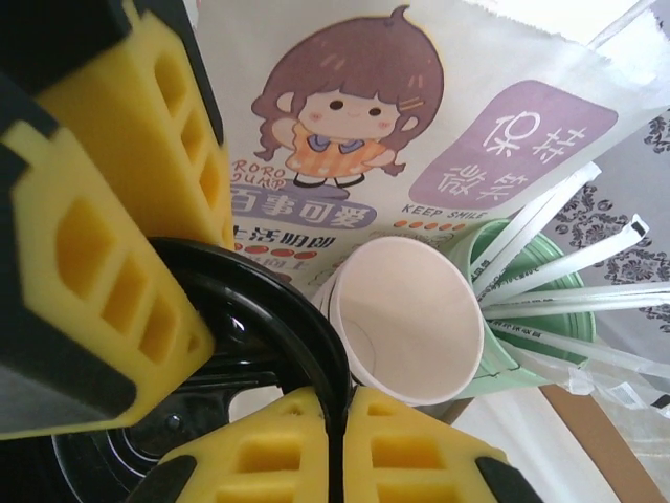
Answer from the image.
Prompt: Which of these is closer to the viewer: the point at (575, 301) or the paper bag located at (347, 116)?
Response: The paper bag located at (347, 116).

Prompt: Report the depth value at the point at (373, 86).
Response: 154 mm.

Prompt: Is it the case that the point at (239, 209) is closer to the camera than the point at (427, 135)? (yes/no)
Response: No.

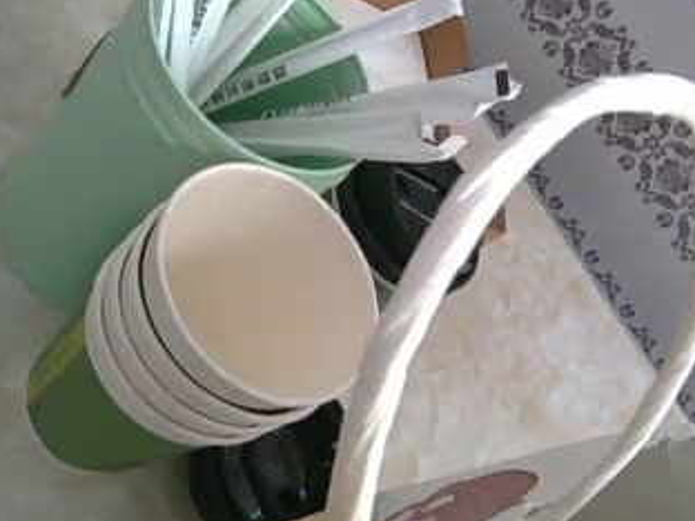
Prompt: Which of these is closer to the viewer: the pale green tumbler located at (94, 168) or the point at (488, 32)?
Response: The pale green tumbler located at (94, 168).

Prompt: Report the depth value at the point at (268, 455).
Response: 426 mm.

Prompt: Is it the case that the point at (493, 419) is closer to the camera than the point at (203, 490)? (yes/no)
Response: No.

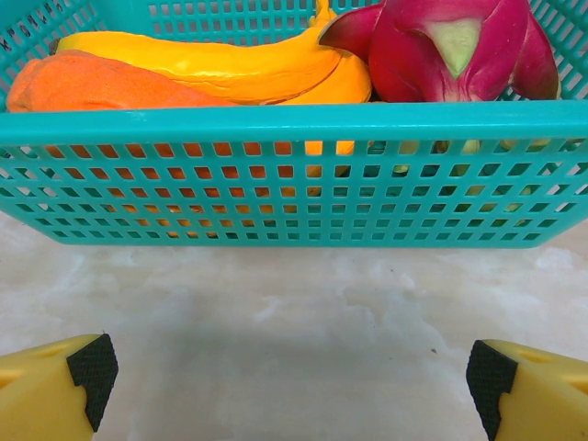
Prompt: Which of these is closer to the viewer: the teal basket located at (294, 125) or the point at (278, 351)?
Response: The teal basket located at (294, 125).

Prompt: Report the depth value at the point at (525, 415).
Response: 73 mm.

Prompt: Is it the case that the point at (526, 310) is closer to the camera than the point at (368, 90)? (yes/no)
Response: Yes.

